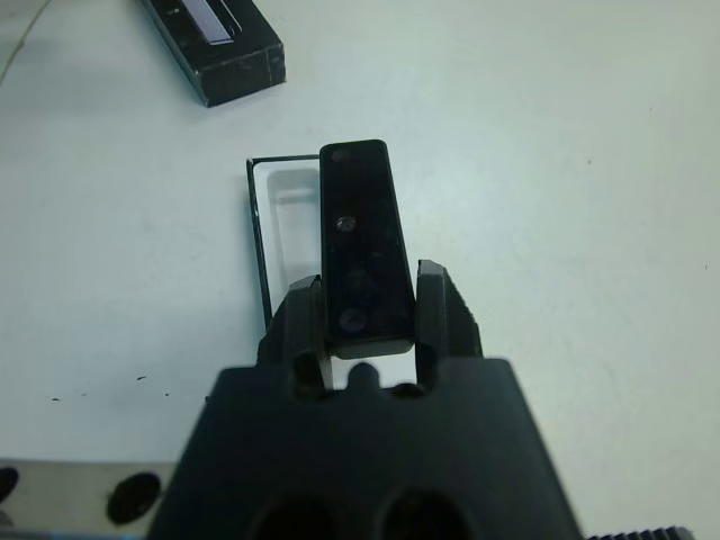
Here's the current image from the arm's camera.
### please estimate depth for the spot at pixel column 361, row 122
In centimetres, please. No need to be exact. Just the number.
22

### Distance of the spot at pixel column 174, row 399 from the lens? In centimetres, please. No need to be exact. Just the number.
15

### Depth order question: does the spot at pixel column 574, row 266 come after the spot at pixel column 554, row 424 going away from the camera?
yes

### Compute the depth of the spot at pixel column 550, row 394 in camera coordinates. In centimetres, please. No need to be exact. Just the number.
19

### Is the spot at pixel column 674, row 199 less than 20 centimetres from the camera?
no

